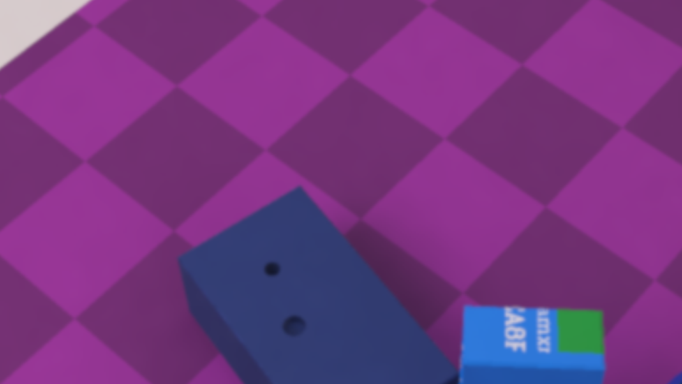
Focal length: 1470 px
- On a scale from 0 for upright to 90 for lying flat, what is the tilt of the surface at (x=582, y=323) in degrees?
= 90
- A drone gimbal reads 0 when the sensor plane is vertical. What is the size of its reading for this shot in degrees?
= 55
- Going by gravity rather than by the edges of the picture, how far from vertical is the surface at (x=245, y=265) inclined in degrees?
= 90
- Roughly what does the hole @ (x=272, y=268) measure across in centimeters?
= 0.5
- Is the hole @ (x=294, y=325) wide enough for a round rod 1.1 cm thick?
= no
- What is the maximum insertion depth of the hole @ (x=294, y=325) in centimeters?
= 0.4
